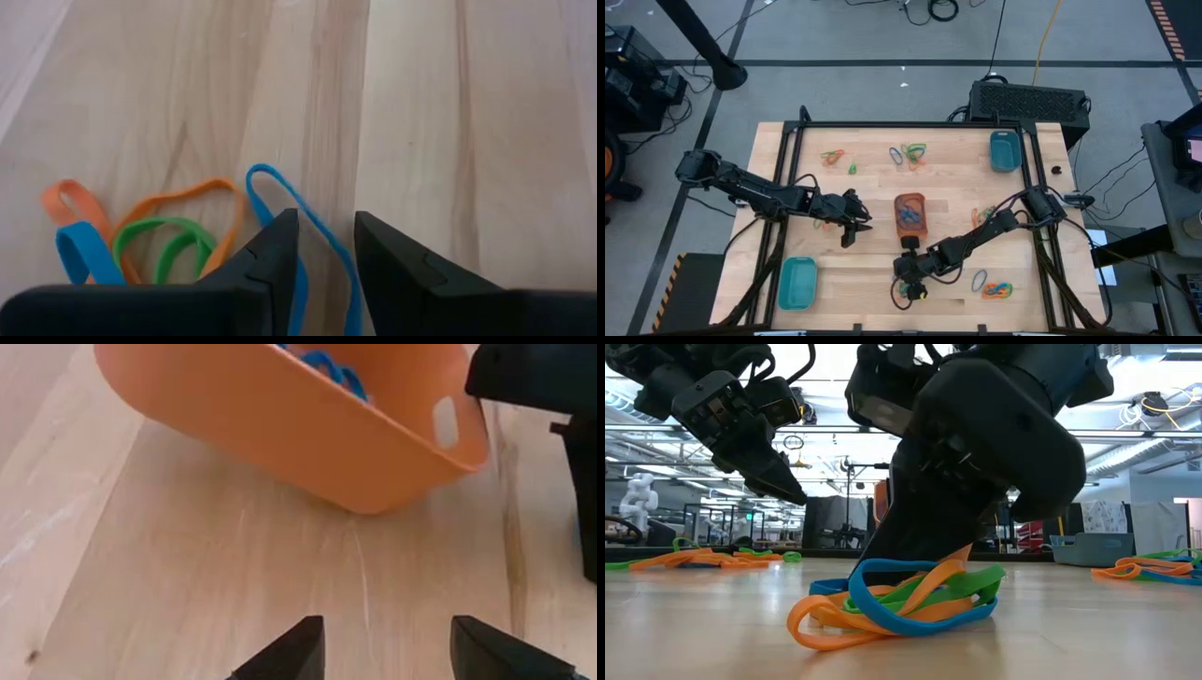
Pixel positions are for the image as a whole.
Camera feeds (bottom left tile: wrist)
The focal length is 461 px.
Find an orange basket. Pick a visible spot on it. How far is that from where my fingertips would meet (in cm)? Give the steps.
Where the fingertips would meet: at (388, 644), depth ≈ 11.0 cm
Orange basket: at (299, 409), depth ≈ 15.6 cm
Ahead = object depth − fingertip depth = 15.6 − 11.0 = 4.6 cm
Right of the fingertips ≈ -2.6 cm
Down from the fingertips ≈ -7.1 cm
Distance = √(ahead² + right² + down²) = √(4.6² + (-2.6)² + (-7.1)²) = 8.9 cm
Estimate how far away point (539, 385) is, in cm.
17.7
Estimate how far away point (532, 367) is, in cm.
17.4
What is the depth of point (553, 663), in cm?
8.0
